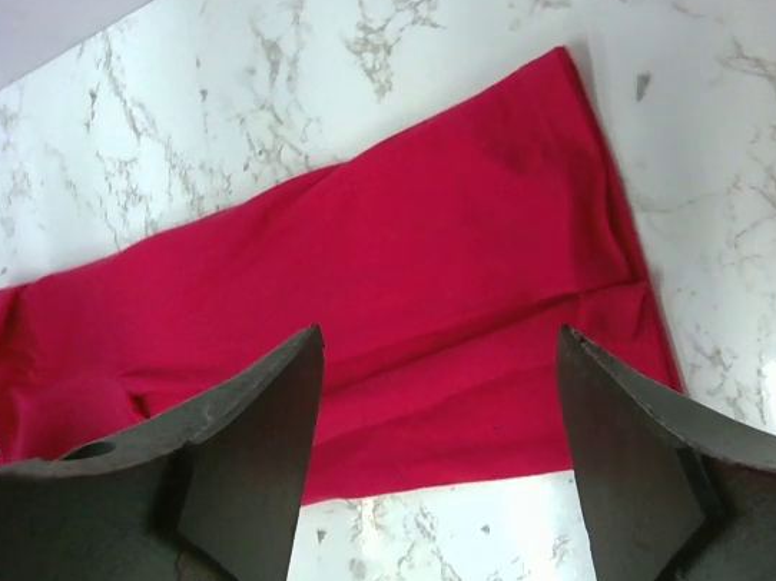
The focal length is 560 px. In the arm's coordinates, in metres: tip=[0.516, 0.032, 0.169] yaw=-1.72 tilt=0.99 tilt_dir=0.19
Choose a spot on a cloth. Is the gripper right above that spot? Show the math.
Cloth: at (443, 251)
Where the gripper would land: (570, 318)
Offset right in the picture ≈ -0.072 m
Offset up in the picture ≈ 0.036 m
Picture right, in the arm's axes = (cos(yaw), sin(yaw)) = (cos(-1.72), sin(-1.72)) = (-0.149, -0.989)
Picture up, in the arm's axes = (-sin(yaw), cos(yaw)) = (0.989, -0.149)
Move = offset right · picture right + offset up · picture up = -0.072 · (-0.149, -0.989) + 0.036 · (0.989, -0.149) = (0.046, 0.066) m
New position = tip + move = (0.516, 0.032) + (0.046, 0.066) = (0.562, 0.098) m
Length of the move = √(0.046² + 0.066²) = 0.080 m
Lined up (within 0.02 m)? 0.080 ≥ 0.02, so no
